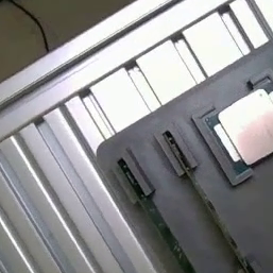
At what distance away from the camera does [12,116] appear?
324mm

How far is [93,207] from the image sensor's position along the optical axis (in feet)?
1.03

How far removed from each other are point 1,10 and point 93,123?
1.03 m

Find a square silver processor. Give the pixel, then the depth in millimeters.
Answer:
(255, 125), 281 millimeters

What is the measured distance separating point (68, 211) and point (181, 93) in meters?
0.12

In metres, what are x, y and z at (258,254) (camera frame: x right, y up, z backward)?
(0.087, -0.084, -0.286)

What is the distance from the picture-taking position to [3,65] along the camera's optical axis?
1.22 m

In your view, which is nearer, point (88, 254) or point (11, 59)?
point (88, 254)

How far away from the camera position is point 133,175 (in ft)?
0.93

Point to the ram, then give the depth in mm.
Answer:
[179,252], 291 mm

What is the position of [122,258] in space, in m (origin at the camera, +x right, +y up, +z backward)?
(-0.010, -0.091, -0.307)

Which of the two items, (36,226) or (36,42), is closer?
(36,226)

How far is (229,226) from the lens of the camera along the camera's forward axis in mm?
291

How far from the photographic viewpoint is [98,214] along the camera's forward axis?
12.31 inches

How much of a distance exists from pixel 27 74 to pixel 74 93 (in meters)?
0.04

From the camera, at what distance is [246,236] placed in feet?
0.95

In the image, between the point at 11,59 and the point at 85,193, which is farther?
the point at 11,59

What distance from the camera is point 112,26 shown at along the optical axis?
1.049 feet

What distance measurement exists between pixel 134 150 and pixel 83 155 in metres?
0.04
